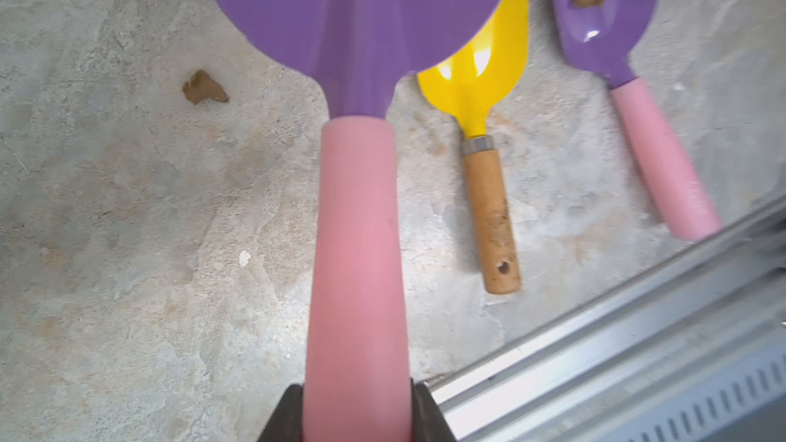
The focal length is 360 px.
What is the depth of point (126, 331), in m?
0.217
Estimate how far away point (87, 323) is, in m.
0.214
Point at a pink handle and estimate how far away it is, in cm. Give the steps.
Pixel: (665, 165)
Endpoints: (624, 84), (700, 238)
Apparent size = sqrt((700 - 624)^2 + (238 - 84)^2) = 172 px
True size ≈ 10.1 cm
Distance from the camera = focal length * true size / apparent size = 360 * 10.1 / 172 = 21.1 cm
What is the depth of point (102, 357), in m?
0.217
